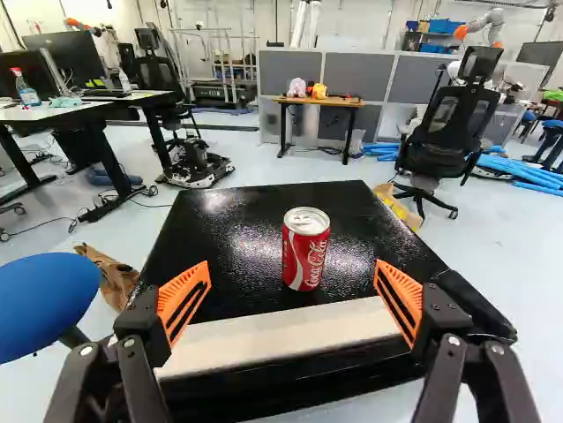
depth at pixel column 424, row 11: 5.38 m
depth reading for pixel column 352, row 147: 2.79 m
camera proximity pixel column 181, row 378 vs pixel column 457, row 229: pixel column 181, row 378
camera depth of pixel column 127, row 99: 1.63 m
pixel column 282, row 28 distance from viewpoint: 6.03 m
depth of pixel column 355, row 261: 0.33 m
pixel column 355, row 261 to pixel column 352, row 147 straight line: 2.75 m
